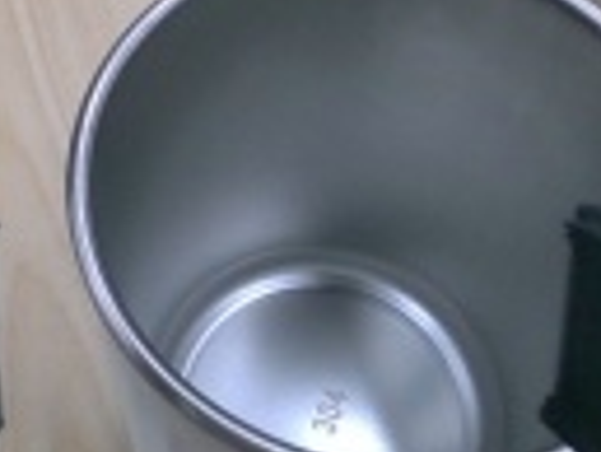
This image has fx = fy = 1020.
Query: What depth does the camera see pixel [221, 81] at in inches?
Result: ~6.5 in.
Query: Find the distance between pixel [594, 267] and pixel [44, 6]. [inches]
Result: ~8.4 in.
Query: Tell me the distance from the viewpoint to pixel [430, 356]. [inches]
Result: ~7.9 in.
Query: How long would a straight line from pixel [430, 356] to pixel [221, 81] be in inches?
Result: ~2.8 in.
Query: Give me the range from the camera to pixel [44, 6]. [inches]
Result: ~10.8 in.
Query: Which of pixel [594, 267] and pixel [230, 309] is the camera farther from?
Result: Pixel [230, 309].
